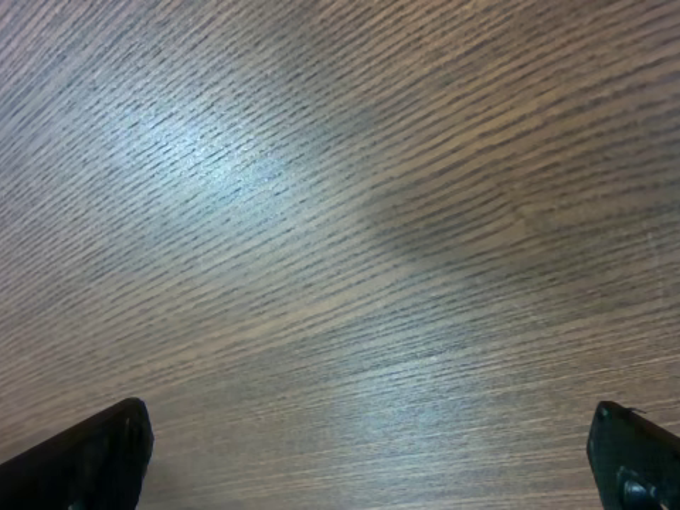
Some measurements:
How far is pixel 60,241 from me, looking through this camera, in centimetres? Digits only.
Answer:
18.1
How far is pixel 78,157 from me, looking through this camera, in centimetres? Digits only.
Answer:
16.0
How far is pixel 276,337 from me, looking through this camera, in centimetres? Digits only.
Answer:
16.5
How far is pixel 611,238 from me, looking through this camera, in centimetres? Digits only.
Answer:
11.3
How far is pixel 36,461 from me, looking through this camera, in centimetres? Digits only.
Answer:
6.9
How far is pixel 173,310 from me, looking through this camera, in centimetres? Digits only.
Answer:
17.7
